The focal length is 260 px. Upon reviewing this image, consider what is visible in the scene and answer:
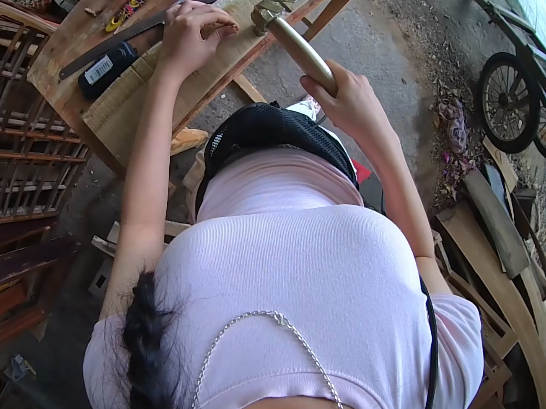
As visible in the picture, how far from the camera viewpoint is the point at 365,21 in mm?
1115

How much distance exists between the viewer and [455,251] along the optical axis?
1333 millimetres

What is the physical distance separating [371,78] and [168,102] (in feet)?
4.168

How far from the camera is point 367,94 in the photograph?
0.880 feet

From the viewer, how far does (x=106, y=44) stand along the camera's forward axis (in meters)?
0.284

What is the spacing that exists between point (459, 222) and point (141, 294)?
1.860 m

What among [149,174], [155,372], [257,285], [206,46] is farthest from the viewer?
[149,174]

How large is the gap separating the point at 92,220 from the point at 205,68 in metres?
1.337

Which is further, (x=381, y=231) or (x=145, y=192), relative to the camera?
(x=145, y=192)

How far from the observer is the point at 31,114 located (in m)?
0.633

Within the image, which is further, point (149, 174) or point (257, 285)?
point (149, 174)

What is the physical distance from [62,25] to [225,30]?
31.3 cm

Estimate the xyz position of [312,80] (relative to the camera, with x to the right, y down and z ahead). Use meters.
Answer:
(0.054, -0.150, 0.288)

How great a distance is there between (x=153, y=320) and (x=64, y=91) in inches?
15.90

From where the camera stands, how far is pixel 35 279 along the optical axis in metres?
1.194

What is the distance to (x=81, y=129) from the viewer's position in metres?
0.317

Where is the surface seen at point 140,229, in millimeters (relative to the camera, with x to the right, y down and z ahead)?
(-172, 35, 304)

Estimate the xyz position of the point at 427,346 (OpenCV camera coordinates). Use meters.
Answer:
(0.120, 0.104, 0.144)

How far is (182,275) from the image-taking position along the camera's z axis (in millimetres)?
182

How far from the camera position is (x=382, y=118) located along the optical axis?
0.267 meters

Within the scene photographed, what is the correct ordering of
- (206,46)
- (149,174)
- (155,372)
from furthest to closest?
(149,174) → (206,46) → (155,372)

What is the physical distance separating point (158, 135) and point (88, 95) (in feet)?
0.493

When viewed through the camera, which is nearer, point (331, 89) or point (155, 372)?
point (155, 372)
